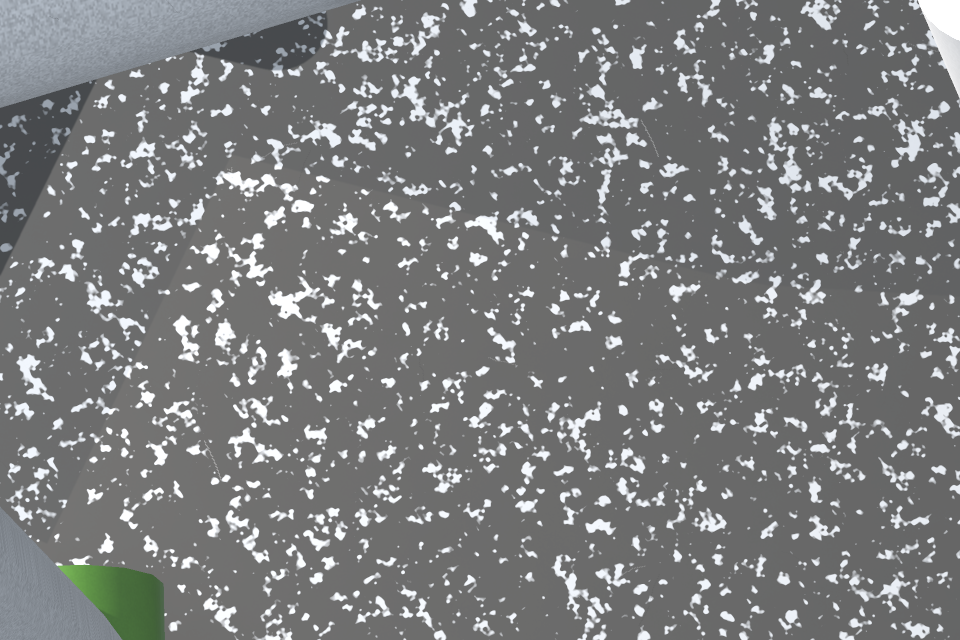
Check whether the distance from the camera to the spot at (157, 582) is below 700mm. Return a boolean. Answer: False
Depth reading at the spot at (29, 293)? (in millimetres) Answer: 1222mm.
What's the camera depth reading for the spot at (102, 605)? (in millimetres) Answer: 1052mm.
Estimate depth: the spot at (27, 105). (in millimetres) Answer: 1245mm.
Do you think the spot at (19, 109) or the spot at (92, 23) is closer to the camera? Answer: The spot at (92, 23).
